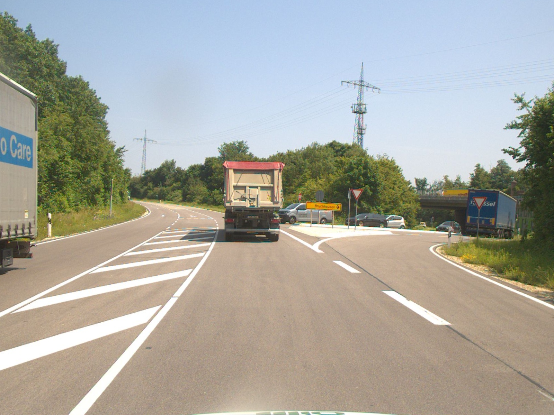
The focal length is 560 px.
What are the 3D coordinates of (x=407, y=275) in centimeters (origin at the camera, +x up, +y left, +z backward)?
(-153, -309, -1324)

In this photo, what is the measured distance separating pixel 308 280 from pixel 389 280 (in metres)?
1.80

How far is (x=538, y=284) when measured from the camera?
43.0 ft

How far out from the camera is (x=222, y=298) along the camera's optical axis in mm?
9242

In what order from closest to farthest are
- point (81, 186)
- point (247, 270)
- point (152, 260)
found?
point (247, 270) → point (152, 260) → point (81, 186)

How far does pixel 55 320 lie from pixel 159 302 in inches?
70.3

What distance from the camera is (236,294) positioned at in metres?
9.86

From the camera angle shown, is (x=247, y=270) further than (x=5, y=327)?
Yes

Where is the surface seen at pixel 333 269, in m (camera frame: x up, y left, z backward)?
(-1.48, -1.41, -14.01)

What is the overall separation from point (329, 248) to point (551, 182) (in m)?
11.5

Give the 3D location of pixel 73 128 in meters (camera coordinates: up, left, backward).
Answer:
(6.68, 18.11, -49.64)

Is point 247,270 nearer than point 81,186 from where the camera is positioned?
Yes

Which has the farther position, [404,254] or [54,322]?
[404,254]

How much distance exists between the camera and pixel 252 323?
24.1ft

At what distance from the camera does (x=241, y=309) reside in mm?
8325

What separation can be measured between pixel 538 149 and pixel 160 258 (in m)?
18.6

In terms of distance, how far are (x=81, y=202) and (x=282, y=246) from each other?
36053mm

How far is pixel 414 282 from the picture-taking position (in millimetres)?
11782

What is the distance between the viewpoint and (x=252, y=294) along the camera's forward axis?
31.7 ft

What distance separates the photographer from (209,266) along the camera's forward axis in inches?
569

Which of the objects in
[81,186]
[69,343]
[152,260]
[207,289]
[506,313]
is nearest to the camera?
[69,343]

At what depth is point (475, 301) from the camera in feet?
31.0

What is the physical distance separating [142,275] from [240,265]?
3.24 m
